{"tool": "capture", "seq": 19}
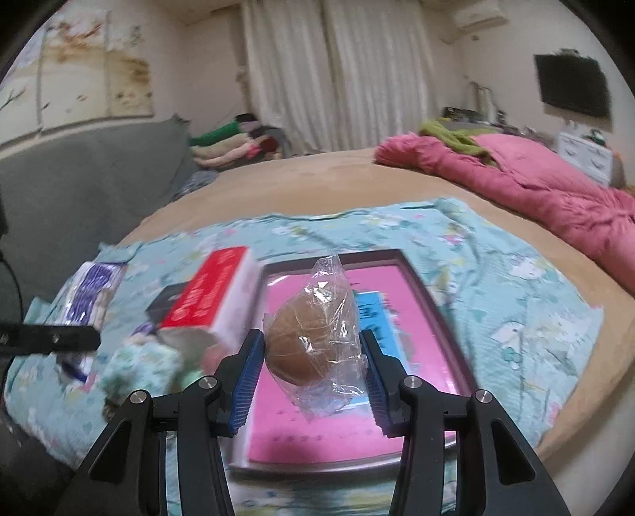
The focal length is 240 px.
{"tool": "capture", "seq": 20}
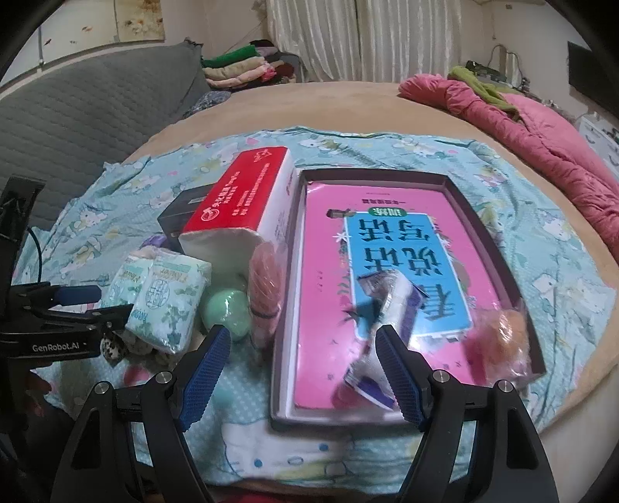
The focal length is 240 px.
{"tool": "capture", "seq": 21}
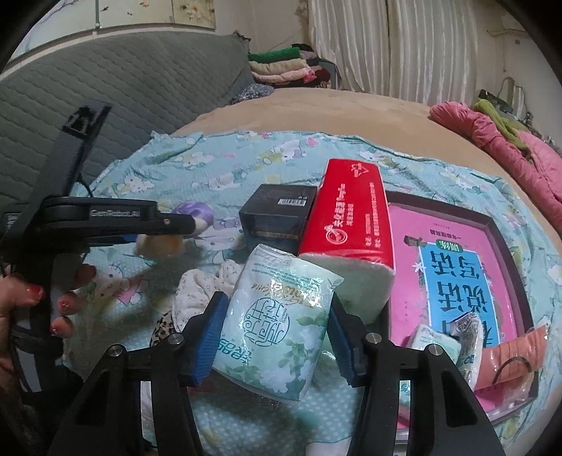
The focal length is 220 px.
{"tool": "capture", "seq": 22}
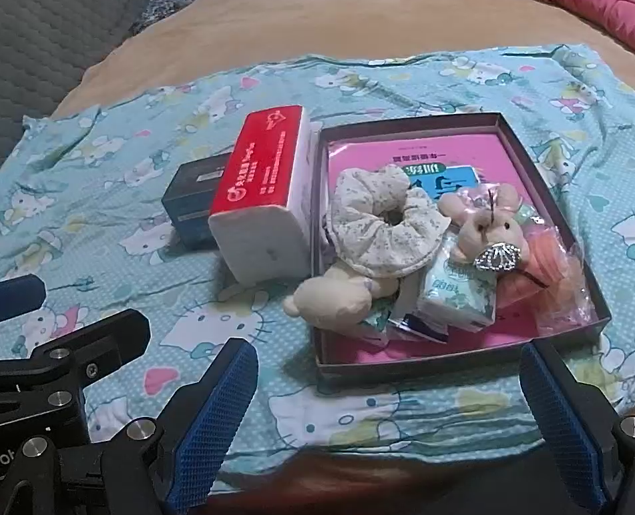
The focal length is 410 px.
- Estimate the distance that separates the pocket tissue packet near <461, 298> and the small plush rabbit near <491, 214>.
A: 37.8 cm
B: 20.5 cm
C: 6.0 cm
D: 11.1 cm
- C: 6.0 cm
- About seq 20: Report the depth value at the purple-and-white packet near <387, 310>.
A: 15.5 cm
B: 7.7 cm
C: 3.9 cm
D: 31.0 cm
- A: 15.5 cm
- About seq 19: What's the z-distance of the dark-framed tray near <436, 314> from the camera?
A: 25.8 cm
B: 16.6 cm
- A: 25.8 cm
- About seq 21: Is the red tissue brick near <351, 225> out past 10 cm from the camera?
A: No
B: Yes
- B: Yes
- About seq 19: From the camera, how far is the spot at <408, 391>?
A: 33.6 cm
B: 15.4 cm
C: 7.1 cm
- C: 7.1 cm
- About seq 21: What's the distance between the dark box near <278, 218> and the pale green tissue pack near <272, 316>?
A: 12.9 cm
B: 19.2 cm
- A: 12.9 cm
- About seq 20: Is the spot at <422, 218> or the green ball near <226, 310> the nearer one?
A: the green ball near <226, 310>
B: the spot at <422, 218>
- A: the green ball near <226, 310>
